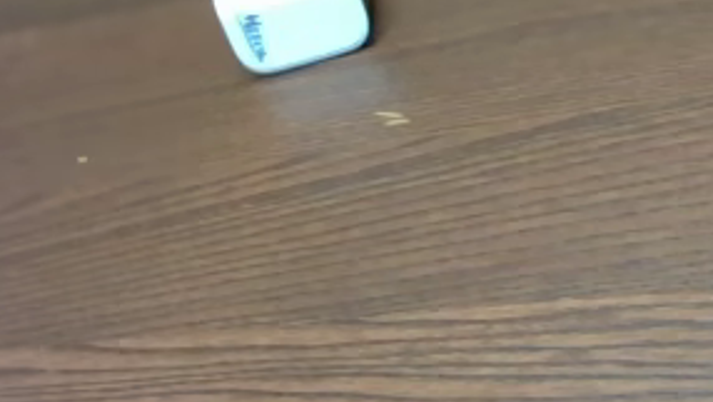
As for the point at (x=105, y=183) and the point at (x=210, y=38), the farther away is the point at (x=210, y=38).
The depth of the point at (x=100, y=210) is 49.3 cm.
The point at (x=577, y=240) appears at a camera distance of 32.6 cm.
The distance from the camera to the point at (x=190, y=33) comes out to 64.5 cm.
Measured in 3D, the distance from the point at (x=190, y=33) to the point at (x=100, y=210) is 20.2 cm.
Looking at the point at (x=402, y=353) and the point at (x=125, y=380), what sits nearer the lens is the point at (x=402, y=353).
